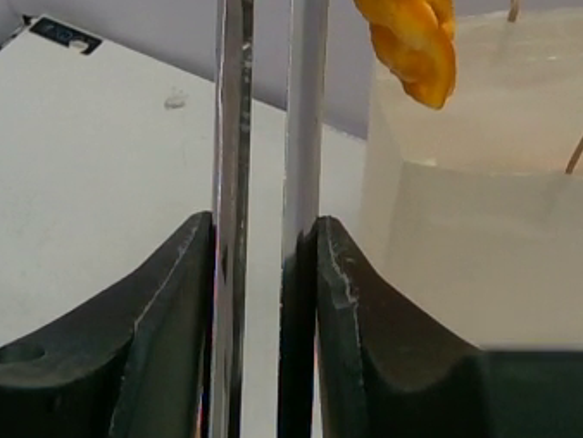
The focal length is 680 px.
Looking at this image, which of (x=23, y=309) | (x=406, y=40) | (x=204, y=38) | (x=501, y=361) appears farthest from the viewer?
(x=204, y=38)

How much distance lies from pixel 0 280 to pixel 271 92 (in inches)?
14.56

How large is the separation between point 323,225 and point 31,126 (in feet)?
2.52

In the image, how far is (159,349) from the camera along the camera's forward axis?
8.5 centimetres

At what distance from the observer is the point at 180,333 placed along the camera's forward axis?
101 mm

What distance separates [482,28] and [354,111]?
1.060 feet

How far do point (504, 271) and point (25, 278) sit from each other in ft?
1.57

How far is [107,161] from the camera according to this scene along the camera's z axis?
78.7 centimetres

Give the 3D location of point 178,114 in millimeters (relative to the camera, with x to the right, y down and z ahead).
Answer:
(-139, -129, 826)

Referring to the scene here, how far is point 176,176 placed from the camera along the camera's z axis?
0.77 metres

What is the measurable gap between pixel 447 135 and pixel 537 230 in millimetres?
122

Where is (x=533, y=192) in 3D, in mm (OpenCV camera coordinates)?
(145, -16, 404)

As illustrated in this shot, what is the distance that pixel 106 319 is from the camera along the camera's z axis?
89 millimetres

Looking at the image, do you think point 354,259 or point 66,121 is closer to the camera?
point 354,259

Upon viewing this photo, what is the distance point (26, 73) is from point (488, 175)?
2.261ft

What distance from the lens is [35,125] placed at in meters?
0.82

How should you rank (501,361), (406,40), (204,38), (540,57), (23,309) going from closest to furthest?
1. (501,361)
2. (406,40)
3. (540,57)
4. (23,309)
5. (204,38)

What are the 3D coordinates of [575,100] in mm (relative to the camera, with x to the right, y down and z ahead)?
(222, -92, 520)

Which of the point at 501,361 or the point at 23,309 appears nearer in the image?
the point at 501,361

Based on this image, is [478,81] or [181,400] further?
[478,81]

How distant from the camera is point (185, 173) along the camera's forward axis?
2.542 feet

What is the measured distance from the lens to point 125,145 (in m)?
0.80

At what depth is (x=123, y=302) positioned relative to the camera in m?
0.10
